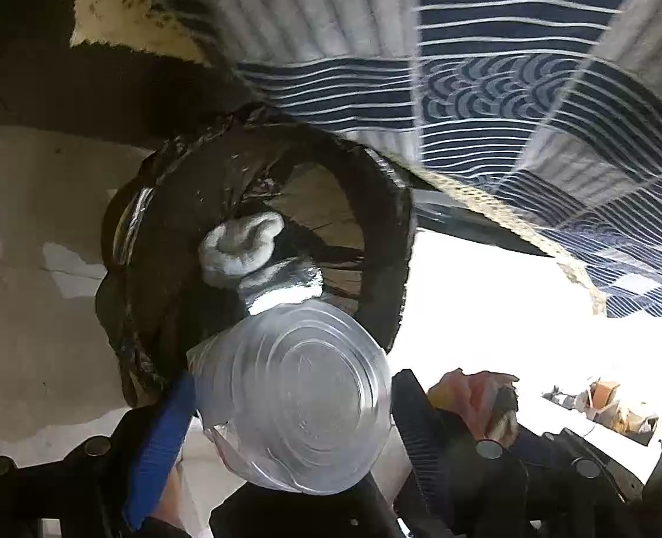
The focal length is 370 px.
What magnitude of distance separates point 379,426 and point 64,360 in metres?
0.784

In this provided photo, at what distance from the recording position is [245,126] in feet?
0.725

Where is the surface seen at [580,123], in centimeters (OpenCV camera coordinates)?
(13.0, -7.5, 14.6)

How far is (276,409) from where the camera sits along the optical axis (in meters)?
0.095

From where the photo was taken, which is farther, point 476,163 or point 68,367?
point 68,367

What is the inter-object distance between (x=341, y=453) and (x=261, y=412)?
3.0cm

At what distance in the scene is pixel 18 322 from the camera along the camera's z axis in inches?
21.51

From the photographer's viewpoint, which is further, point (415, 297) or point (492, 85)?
point (415, 297)

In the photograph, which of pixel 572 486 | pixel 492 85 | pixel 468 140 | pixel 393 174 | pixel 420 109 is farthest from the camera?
pixel 393 174

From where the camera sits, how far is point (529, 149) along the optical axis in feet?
0.671

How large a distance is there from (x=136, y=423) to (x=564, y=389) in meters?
2.482

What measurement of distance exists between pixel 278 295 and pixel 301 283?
2.6 cm

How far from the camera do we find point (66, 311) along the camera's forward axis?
0.606 meters

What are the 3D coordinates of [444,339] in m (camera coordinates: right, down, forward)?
(0.384, 0.232, 1.181)

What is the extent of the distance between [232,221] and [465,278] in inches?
38.61

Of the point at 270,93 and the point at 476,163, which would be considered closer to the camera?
the point at 270,93

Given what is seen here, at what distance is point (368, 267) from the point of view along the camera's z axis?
35.0 cm

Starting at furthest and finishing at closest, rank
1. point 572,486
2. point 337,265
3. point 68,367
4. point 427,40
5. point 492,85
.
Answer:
point 68,367 → point 337,265 → point 492,85 → point 427,40 → point 572,486

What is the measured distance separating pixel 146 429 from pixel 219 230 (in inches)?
11.30

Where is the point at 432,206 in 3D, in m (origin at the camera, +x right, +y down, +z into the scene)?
(0.152, -0.094, 0.531)

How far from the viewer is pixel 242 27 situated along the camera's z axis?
0.333 feet

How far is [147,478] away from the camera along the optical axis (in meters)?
0.066

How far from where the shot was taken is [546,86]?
0.424ft
